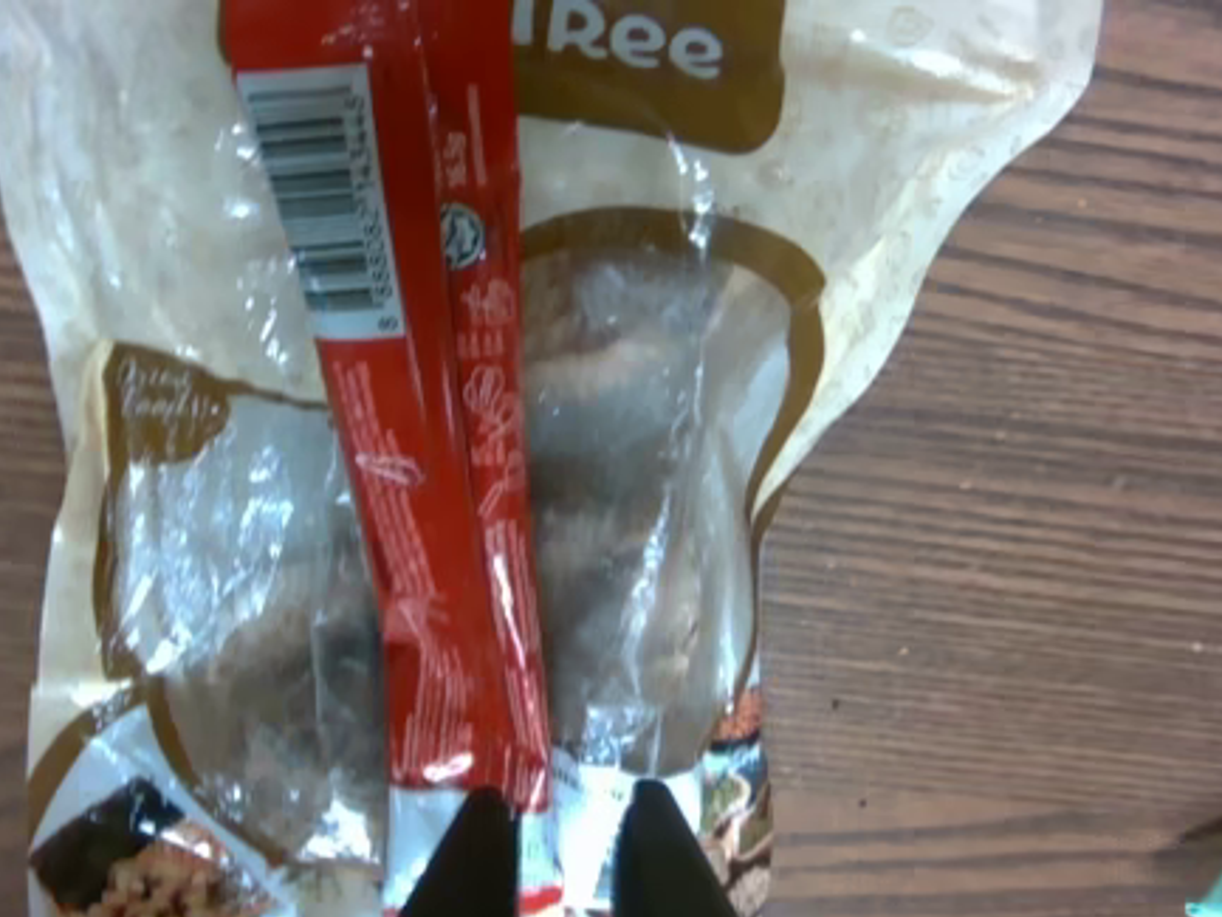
If you're looking at the packet at (x=763, y=139) in the image and want to look at the barcode next, which way do you shift your gaze, left or right? Left.
To hold on to the barcode with a single half-width crop, which side should I cut away, left or right? Right.
